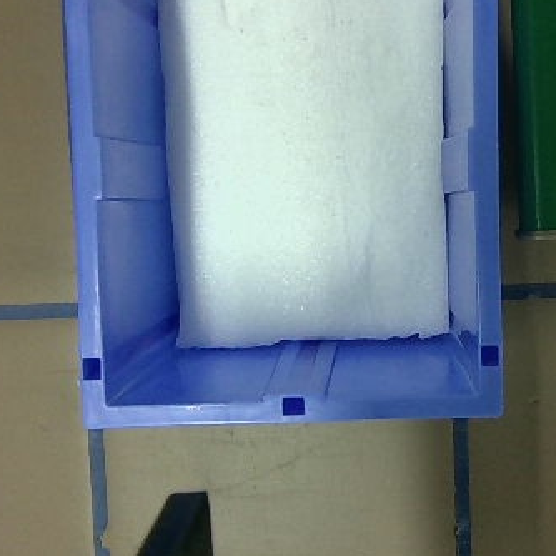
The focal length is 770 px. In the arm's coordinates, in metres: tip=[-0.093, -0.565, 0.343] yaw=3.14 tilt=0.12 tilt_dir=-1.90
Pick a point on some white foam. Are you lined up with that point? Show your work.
White foam: pixel (300, 25)
Where the gripper would land: (387, 323)
Gap right in the image ≈ -0.048 m
Gap up in the image ≈ 0.183 m
Image right, in the arm's axes = (cos(yaw), sin(yaw)) = (cos(3.14), sin(3.14)) = (-1.000, 0.002)
Image up, in the arm's axes = (-sin(yaw), cos(yaw)) = (-0.002, -1.000)
Move = gap right * image right + gap up * image up = -0.048 * (-1.000, 0.002) + 0.183 * (-0.002, -1.000) = (0.048, -0.183) m
Target = tip + move = (-0.093, -0.565) + (0.048, -0.183) = (-0.045, -0.748) m
Distance to move = sqrt(0.048^2 + (-0.183)^2) = 0.189 m
Lined up (within 0.02 m)? 0.189 >= 0.02, so no
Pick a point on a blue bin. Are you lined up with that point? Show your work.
Blue bin: pixel (140, 380)
Where the gripper would land: (387, 323)
Gap right in the image ≈ -0.133 m
Gap up in the image ≈ -0.018 m
Image right, in the arm's axes = (cos(yaw), sin(yaw)) = (cos(3.14), sin(3.14)) = (-1.000, 0.002)
Image up, in the arm's axes = (-sin(yaw), cos(yaw)) = (-0.002, -1.000)
Move = gap right * image right + gap up * image up = -0.133 * (-1.000, 0.002) + (-0.018) * (-0.002, -1.000) = (0.133, 0.018) m
Target = tip + move = (-0.093, -0.565) + (0.133, 0.018) = (0.040, -0.547) m
Distance to move = sqrt(0.133^2 + 0.018^2) = 0.134 m
Lined up (within 0.02 m)? 0.134 >= 0.02, so no
